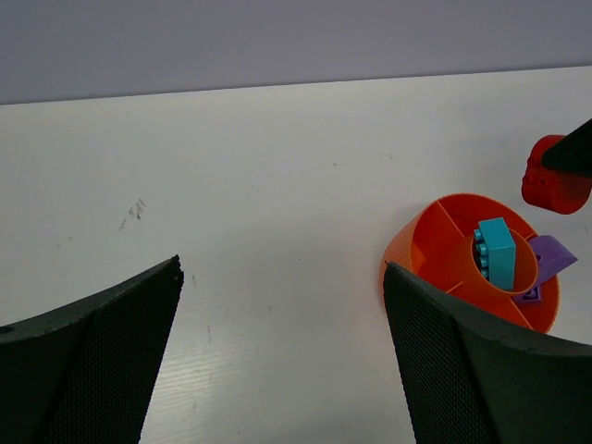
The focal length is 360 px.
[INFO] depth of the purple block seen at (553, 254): 31.5 cm
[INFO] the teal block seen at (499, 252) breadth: 3.0 cm
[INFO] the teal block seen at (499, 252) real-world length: 5.9 cm
